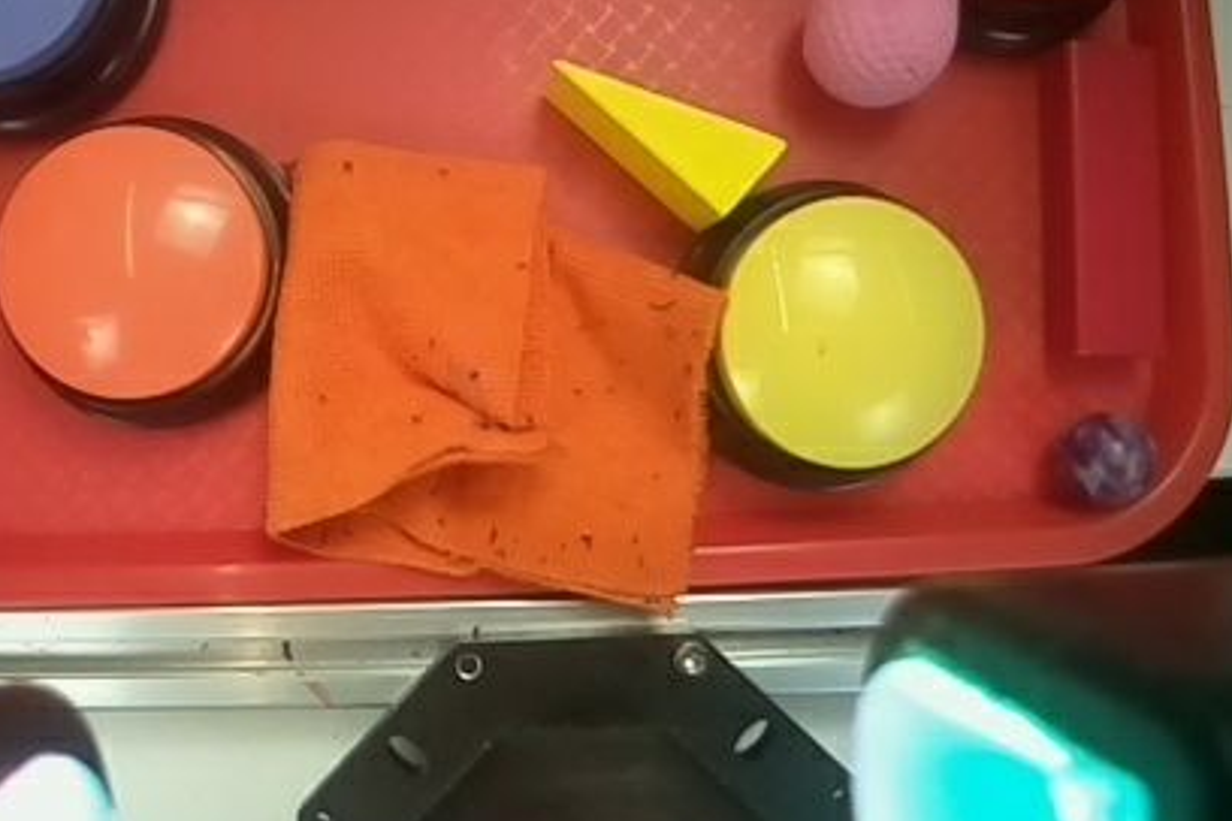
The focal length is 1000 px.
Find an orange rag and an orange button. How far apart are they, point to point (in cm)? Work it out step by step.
Orange rag: pixel (490, 378), depth ≈ 24.4 cm
Orange button: pixel (134, 264), depth ≈ 23.9 cm
Offset across the image ≈ 9.0 cm
Depth offset = 24.4 - 23.9 = 0.5 cm
Distance = √(offset across the image² + depth offset²) = √(9.0² + 0.5²) = 9.0 cm
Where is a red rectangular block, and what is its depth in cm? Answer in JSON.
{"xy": [1118, 194], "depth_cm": 26.7}
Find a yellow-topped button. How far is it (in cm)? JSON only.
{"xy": [853, 333], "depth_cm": 24.5}
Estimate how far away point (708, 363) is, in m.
0.248
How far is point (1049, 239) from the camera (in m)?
0.273
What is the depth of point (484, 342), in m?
0.247
